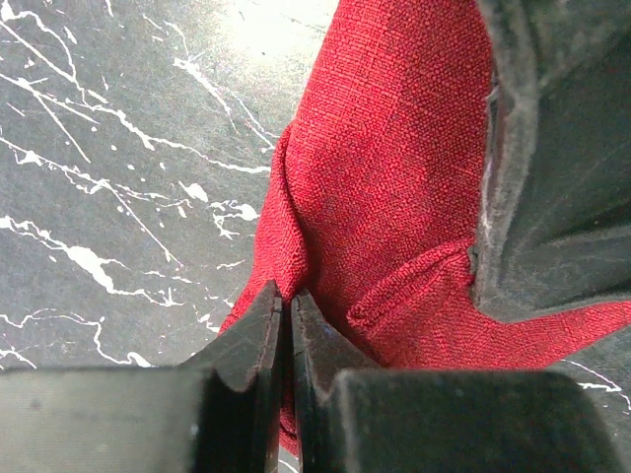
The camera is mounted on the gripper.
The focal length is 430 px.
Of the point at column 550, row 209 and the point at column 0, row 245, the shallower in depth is the point at column 550, row 209.
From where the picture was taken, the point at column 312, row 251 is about 13.9 centimeters away.
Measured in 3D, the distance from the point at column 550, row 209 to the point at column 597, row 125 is 2.0 centimeters.
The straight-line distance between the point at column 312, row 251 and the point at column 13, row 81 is 14.8 centimeters.
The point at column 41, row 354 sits 21.5 centimeters from the camera.
